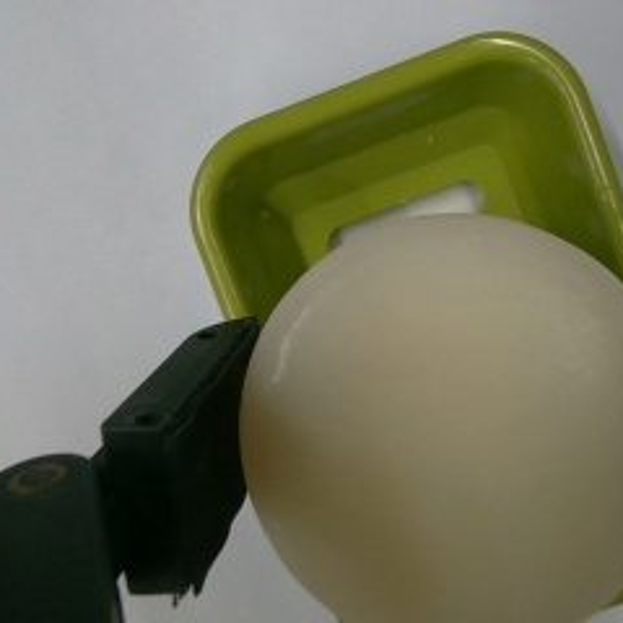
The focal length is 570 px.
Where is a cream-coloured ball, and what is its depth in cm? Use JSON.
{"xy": [465, 434], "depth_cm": 7.6}
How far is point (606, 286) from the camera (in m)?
0.079
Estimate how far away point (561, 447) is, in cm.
7.6
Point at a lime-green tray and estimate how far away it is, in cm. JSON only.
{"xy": [473, 115], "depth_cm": 14.5}
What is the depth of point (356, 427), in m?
0.077
